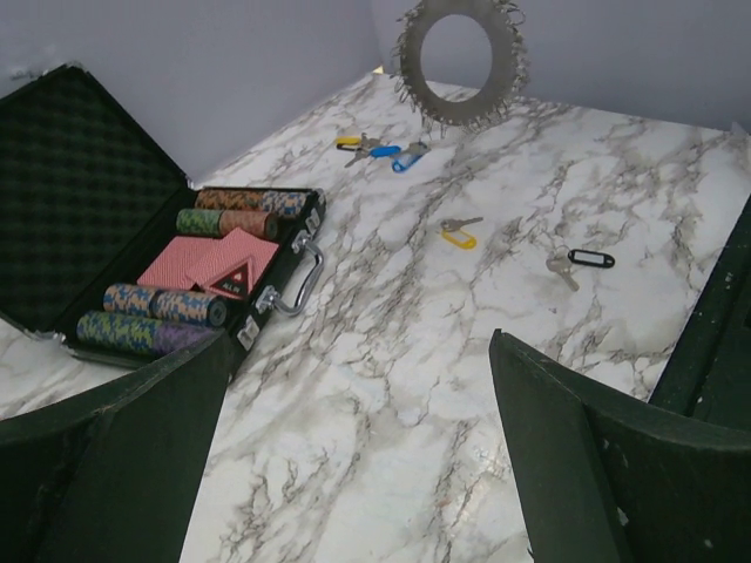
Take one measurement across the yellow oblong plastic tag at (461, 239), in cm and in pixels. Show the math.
Actual size ≈ 4.6 cm
Edge pixels: (443, 230), (475, 246)
Size in pixels = √((475 - 443)² + (246 - 230)²) = 36 px
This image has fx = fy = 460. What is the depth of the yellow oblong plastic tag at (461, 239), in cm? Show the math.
Depth = focal length · actual size / size in pixels = 460 · 4.6 / 36 = 58.8 cm
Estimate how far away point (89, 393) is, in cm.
9.4
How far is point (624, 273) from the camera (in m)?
0.479
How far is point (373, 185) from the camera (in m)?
0.670
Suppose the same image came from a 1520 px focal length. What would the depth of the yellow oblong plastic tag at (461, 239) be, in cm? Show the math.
Depth = focal length · actual size / size in pixels = 1520 · 4.6 / 36 = 194.2 cm
